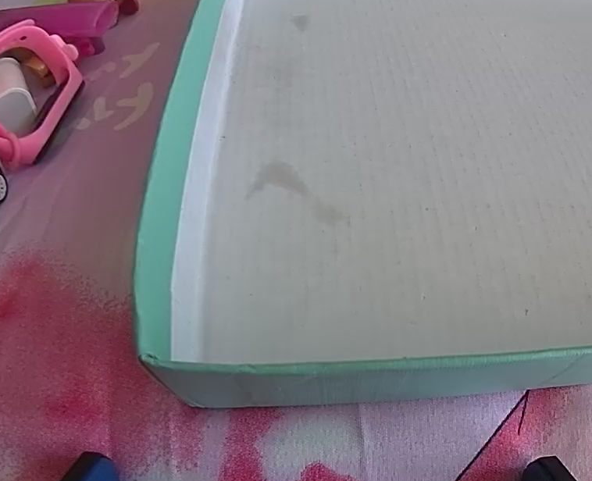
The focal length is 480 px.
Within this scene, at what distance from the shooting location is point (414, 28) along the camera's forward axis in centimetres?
19.3

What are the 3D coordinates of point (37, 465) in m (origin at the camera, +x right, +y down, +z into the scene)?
(-0.067, 0.054, 0.099)

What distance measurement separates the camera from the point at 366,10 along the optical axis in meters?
0.20

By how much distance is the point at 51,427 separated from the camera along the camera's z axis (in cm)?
10.6

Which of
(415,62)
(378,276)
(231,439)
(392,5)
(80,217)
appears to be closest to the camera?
(231,439)

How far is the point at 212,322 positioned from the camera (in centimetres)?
12.0

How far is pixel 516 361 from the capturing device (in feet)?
0.28

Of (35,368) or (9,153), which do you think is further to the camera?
(9,153)

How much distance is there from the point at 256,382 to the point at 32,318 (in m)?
0.08

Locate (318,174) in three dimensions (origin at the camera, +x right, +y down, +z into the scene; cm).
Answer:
(0.7, -2.0, 14.5)

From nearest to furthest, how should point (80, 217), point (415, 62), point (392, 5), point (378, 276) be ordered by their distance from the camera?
point (378, 276) → point (80, 217) → point (415, 62) → point (392, 5)

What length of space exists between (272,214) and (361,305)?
0.125 feet

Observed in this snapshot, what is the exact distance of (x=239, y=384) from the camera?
0.295 ft

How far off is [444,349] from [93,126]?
0.503ft

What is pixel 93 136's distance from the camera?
0.570ft

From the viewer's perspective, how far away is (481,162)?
145 millimetres

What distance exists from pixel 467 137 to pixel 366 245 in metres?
0.06

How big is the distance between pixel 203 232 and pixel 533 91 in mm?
135

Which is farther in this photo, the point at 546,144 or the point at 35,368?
the point at 546,144

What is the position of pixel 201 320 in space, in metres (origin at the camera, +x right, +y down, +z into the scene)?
(-0.024, 0.020, 0.121)

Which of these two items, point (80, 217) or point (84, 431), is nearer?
point (84, 431)

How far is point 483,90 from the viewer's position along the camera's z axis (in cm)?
16.6

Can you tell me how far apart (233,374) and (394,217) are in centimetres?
7.0
